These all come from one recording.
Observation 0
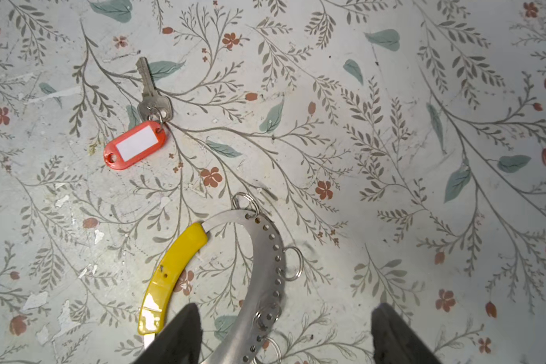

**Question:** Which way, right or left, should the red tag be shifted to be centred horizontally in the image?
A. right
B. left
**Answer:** A. right

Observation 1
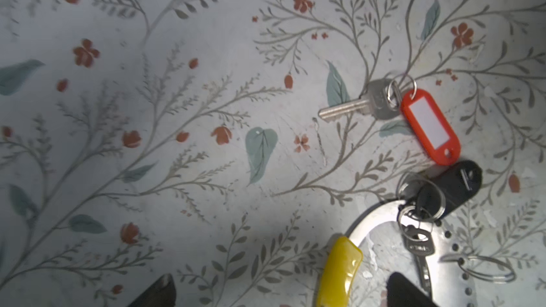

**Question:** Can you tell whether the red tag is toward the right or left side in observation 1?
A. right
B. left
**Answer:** A. right

